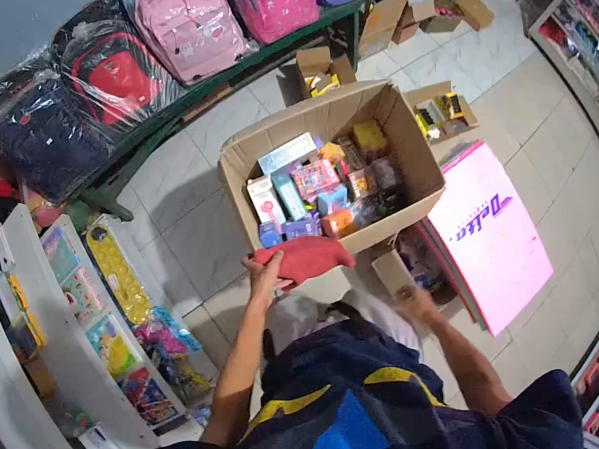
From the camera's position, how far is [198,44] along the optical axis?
2.808 ft

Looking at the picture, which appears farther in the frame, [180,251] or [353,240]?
[180,251]

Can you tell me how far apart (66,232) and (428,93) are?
1737 millimetres

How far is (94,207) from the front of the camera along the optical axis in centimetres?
123.1

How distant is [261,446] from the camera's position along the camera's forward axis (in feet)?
0.822

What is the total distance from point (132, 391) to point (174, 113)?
1055 mm

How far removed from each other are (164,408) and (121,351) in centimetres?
25.5

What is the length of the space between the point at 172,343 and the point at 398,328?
0.941 meters

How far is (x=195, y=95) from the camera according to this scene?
1.059 m

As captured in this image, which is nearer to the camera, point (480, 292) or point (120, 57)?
point (120, 57)

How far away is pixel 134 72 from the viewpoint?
2.791ft

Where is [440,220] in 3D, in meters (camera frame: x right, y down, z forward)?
(0.476, -0.014, 0.978)

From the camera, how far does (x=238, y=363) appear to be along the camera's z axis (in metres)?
0.466

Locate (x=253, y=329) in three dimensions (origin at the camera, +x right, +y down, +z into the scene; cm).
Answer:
(-7.7, 18.2, 51.9)

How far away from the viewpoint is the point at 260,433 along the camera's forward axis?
0.278 metres

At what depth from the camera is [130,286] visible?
3.758ft

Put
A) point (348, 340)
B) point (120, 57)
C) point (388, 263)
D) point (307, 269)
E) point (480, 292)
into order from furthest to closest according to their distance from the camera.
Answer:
point (388, 263) → point (480, 292) → point (120, 57) → point (307, 269) → point (348, 340)

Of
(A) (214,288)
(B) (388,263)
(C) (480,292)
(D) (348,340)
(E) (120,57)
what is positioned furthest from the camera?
(A) (214,288)

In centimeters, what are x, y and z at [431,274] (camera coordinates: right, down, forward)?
(58.6, 21.6, 128.4)

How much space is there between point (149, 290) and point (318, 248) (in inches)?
39.48

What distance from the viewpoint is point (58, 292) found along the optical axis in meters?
0.703

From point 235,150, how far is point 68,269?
0.802m

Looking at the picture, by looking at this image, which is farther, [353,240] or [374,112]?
[374,112]
